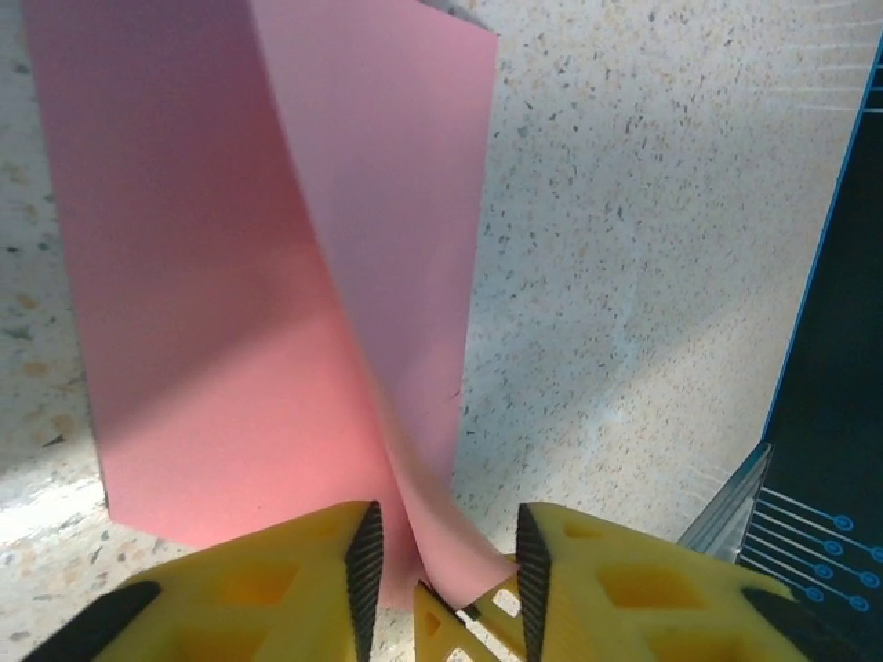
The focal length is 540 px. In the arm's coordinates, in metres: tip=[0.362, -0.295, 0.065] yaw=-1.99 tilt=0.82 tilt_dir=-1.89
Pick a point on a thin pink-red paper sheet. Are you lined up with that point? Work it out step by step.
Thin pink-red paper sheet: at (268, 162)
Where the gripper would land if it went straight down: (288, 415)
Offset right in the picture ≈ 0.003 m
Offset up in the picture ≈ 0.057 m
Picture right, in the arm's axes = (cos(yaw), sin(yaw)) = (cos(-1.99), sin(-1.99)) = (-0.407, -0.913)
Picture up, in the arm's axes = (-sin(yaw), cos(yaw)) = (0.913, -0.407)
Move = offset right × picture right + offset up × picture up = 0.003 × (-0.407, -0.913) + 0.057 × (0.913, -0.407) = (0.051, -0.026) m
Goal = tip + move = (0.362, -0.295) + (0.051, -0.026) = (0.413, -0.321) m
Distance to move = √(0.051² + (-0.026)²) = 0.057 m
Lined up (within 0.02 m)? 0.057 ≥ 0.02, so no
